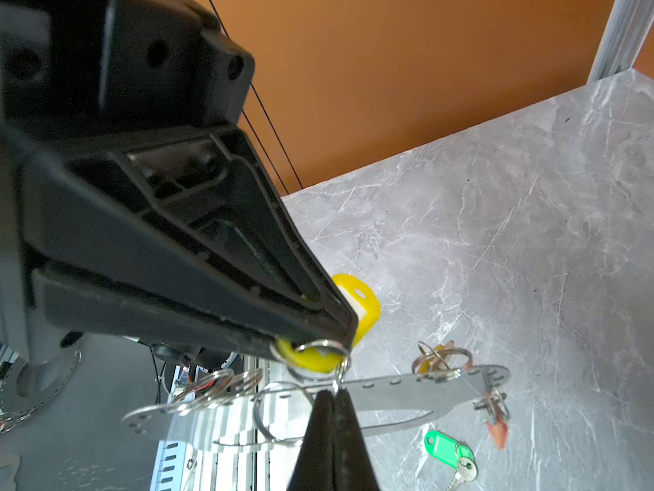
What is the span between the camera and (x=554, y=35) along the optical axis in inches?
19.05

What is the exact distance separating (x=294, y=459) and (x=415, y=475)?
0.139 metres

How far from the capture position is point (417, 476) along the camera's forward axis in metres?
0.306

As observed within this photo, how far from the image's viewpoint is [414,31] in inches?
17.83

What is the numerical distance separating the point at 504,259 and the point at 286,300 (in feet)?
1.326

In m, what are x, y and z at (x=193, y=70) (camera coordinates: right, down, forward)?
(-0.040, -0.049, 0.086)

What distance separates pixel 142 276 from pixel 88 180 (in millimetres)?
22

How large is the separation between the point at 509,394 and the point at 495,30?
51.1 centimetres

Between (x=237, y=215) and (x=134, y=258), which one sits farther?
(x=237, y=215)

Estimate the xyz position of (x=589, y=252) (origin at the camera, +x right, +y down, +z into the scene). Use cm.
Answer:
(33.6, 0.8, 36.7)

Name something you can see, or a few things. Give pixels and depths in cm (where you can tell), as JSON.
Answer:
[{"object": "red-tagged key", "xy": [497, 429]}, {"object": "keyring", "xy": [446, 374]}, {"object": "yellow-tagged key", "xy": [362, 301], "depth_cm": 10.9}]

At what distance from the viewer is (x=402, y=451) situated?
12.63 inches

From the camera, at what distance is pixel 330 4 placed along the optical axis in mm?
414

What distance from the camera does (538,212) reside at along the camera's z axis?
1.368 feet

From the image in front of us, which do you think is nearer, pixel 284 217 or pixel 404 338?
pixel 284 217

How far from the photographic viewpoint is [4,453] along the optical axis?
48.0 cm

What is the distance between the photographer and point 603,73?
52.7 cm
